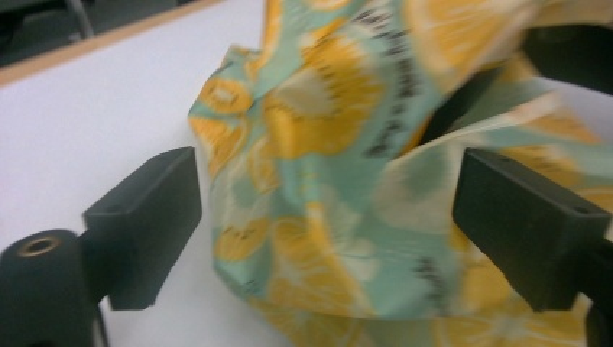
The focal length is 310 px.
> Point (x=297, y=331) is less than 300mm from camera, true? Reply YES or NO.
YES
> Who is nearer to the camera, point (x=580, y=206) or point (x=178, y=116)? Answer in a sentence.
Point (x=580, y=206) sits closer.
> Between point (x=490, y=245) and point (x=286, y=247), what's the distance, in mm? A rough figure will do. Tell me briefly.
About 62mm apart.
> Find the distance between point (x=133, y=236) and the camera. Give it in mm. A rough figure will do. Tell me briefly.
65mm or so.
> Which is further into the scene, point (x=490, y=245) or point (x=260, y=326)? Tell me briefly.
point (x=260, y=326)
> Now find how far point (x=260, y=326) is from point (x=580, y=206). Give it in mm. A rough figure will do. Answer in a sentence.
It comes to 139mm.
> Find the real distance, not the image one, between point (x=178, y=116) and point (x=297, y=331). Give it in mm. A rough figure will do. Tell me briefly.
Approximately 201mm.
